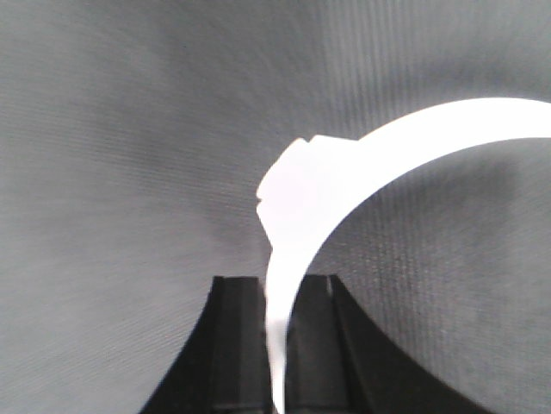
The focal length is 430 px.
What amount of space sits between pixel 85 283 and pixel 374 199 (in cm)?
11.6

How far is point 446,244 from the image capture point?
15.1 cm

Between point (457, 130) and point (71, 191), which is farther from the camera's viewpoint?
point (71, 191)

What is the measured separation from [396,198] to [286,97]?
52 mm

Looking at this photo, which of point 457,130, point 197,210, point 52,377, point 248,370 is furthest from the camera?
point 52,377

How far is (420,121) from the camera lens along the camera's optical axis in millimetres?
124

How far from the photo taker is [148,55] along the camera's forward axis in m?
0.14

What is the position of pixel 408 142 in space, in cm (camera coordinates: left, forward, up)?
(-3.8, 12.1, 1.4)

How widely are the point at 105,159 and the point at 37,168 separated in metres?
0.03

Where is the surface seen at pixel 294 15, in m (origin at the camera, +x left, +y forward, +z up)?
(-0.006, 0.133, 0.055)

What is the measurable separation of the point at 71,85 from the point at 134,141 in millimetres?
28

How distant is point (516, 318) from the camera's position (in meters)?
0.15

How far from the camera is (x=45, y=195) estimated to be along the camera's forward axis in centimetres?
16.1

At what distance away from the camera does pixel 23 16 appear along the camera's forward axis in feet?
0.47

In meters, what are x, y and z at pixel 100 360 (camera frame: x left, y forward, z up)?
(0.072, 0.178, -0.069)

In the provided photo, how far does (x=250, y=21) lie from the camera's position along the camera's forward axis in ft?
0.44

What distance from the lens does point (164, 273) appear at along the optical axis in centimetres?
16.4

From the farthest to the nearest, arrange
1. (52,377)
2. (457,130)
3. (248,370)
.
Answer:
(52,377) → (457,130) → (248,370)

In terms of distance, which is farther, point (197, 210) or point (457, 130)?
point (197, 210)

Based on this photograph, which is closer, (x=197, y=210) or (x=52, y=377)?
(x=197, y=210)

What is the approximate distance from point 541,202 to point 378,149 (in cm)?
6.6

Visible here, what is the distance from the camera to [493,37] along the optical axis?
12.8cm

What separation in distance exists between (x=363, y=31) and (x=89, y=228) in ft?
0.40
